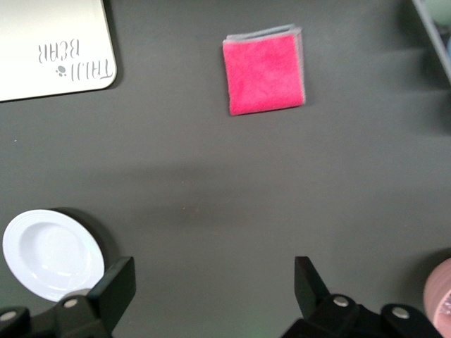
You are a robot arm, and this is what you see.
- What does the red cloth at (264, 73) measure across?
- 0.123 meters.
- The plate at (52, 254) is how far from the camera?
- 0.588 meters.
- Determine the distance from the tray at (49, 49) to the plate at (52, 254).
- 0.418 meters.
